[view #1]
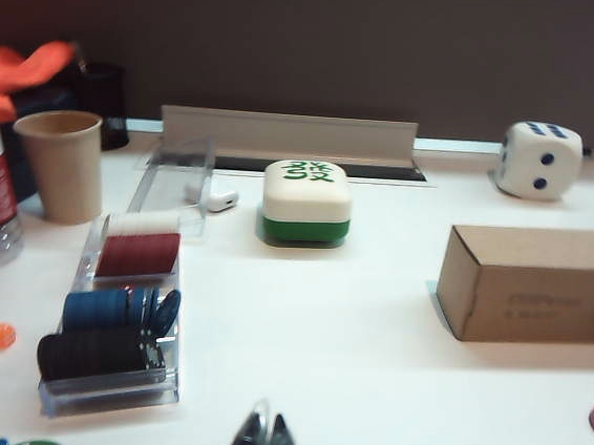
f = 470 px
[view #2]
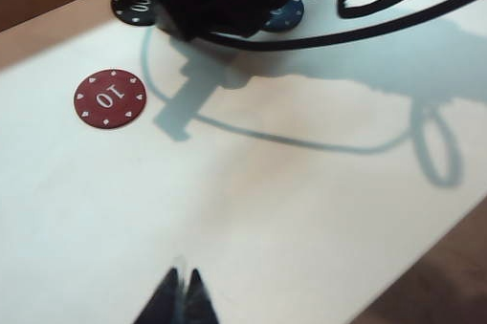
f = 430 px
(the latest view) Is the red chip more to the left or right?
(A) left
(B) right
(A)
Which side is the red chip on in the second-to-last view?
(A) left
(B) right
(A)
